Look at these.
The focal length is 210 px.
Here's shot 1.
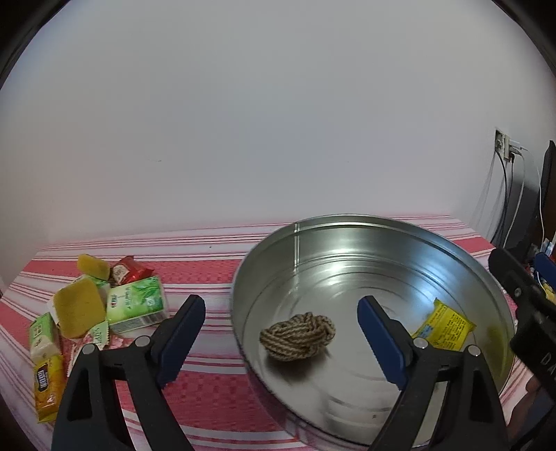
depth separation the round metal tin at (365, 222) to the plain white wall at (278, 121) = 5 cm
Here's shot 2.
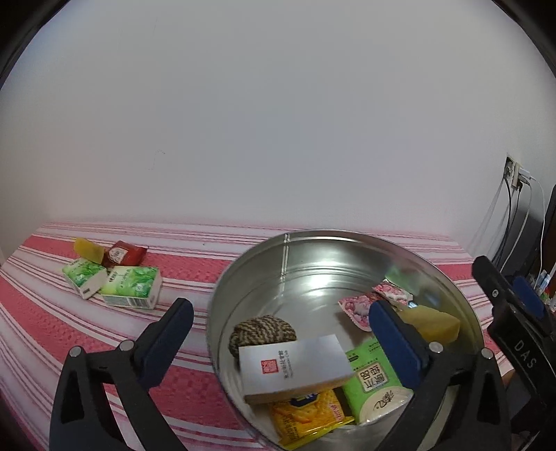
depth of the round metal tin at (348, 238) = 27 cm
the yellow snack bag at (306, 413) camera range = 11 cm
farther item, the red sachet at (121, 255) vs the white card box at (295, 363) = the red sachet
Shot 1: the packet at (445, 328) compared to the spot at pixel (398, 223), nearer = the packet at (445, 328)
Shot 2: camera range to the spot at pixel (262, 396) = 11 cm
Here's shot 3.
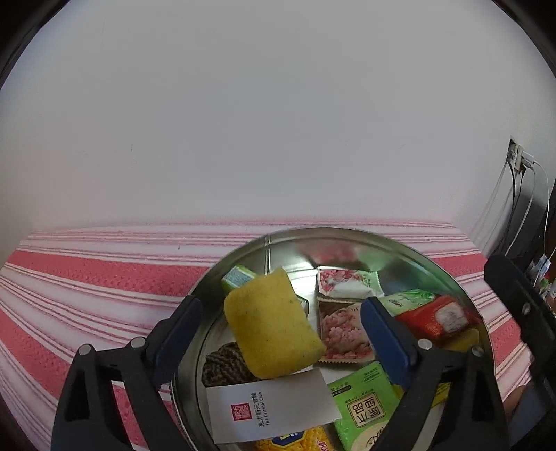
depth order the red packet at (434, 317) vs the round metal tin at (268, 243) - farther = the round metal tin
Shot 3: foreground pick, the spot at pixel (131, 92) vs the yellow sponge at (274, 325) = the yellow sponge at (274, 325)
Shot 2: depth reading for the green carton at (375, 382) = 12 cm
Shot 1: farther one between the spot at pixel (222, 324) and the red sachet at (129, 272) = the red sachet at (129, 272)
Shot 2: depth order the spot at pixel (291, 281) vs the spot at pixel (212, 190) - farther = the spot at pixel (212, 190)
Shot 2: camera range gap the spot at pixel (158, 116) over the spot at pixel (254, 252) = 7 cm
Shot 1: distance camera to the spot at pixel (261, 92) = 28 cm
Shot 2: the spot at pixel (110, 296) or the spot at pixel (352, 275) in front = the spot at pixel (110, 296)
